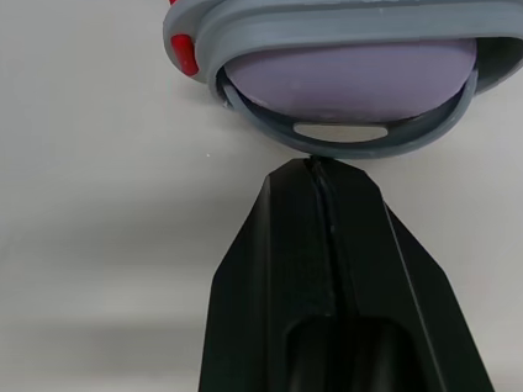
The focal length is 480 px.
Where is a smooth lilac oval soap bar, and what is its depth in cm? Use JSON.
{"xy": [389, 81], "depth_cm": 8.5}
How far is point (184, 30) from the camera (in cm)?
8.8
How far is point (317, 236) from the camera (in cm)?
6.7
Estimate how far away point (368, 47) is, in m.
0.081
